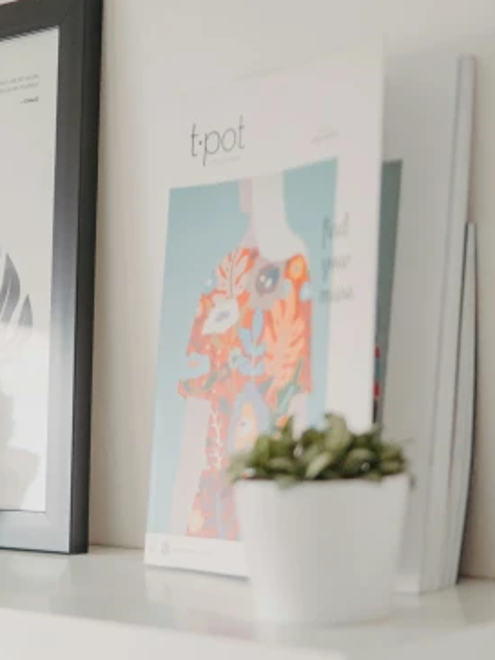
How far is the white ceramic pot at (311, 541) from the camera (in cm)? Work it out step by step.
Endpoints: (235, 500), (408, 500)
Real span ≈ 9.5 cm
Apparent span = 408 - 235 = 173 px
Focal length ≈ 1410 px
Depth = focal length × real span / apparent span = 1410 × 9.5 / 173 = 77.4 cm
